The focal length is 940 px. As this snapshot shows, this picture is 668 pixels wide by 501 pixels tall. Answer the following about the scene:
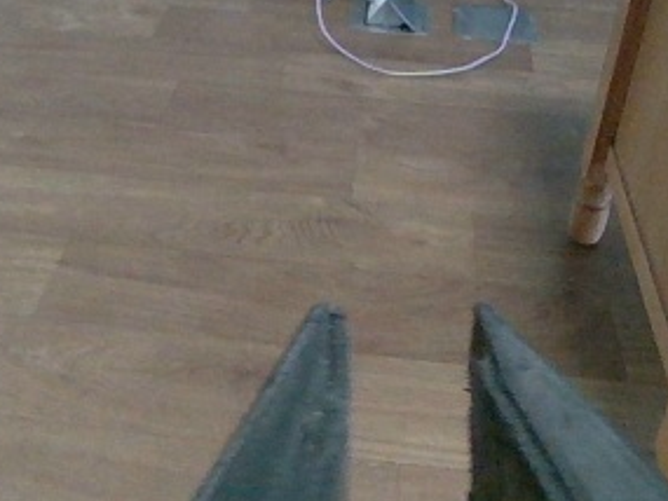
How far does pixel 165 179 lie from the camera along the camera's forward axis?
3.488 feet

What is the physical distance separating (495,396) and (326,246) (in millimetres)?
902

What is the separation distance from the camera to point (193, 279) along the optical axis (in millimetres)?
938

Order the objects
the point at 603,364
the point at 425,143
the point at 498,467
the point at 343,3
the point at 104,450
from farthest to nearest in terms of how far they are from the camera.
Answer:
the point at 343,3 → the point at 425,143 → the point at 603,364 → the point at 104,450 → the point at 498,467

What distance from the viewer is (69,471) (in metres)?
0.751

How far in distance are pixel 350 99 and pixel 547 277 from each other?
392 millimetres

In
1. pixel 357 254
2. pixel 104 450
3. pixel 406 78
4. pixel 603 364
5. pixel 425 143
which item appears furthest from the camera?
pixel 406 78

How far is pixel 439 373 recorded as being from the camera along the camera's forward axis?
86.0cm

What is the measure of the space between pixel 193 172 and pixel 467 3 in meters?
0.637

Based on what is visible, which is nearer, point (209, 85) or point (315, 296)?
point (315, 296)

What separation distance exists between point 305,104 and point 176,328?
43.6 centimetres

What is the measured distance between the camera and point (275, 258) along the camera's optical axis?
97.1cm

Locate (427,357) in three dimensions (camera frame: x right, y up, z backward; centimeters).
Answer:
(8.5, -9.6, -87.5)

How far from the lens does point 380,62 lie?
4.312 ft

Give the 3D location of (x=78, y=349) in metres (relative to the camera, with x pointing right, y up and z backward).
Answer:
(-0.233, -0.090, -0.856)

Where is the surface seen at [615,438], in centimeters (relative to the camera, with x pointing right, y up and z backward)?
(2.3, -1.5, -7.7)

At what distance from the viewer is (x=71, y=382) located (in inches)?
32.44

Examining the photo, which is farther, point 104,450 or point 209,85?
point 209,85

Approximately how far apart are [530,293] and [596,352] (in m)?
0.093

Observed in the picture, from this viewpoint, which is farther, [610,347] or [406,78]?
[406,78]

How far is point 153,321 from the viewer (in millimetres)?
889

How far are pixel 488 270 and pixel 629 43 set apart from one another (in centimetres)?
27.0

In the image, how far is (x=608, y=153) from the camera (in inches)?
36.47
